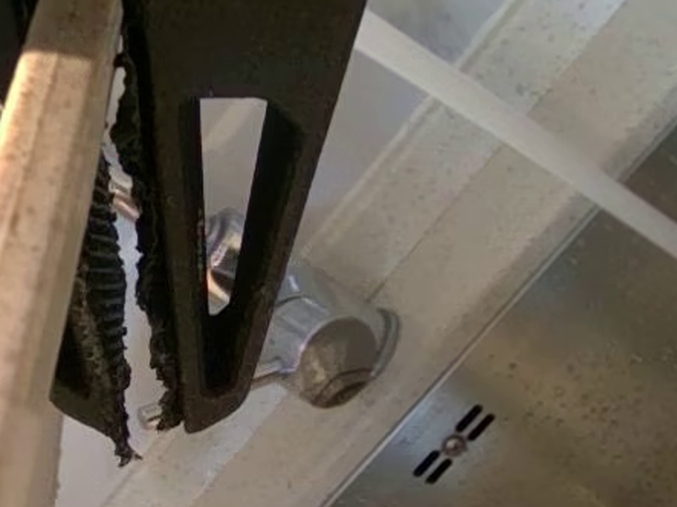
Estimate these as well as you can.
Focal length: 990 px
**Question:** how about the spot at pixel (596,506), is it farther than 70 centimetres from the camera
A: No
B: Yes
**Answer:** A

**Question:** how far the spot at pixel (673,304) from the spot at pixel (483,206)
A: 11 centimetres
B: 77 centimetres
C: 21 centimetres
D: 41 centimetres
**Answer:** A

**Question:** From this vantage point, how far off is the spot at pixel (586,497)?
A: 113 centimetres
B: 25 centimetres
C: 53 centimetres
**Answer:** C

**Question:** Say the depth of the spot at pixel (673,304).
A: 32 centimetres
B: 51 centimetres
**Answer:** B

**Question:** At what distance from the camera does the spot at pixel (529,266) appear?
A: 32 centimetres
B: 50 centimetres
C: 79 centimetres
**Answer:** B

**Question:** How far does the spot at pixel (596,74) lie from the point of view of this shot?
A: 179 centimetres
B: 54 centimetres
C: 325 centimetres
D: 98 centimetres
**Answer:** B

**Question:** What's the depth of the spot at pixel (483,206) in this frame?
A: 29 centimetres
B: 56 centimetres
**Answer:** B

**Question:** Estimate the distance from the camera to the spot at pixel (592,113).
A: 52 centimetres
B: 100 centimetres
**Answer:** A

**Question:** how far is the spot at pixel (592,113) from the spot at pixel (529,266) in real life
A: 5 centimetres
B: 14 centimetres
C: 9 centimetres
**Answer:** C

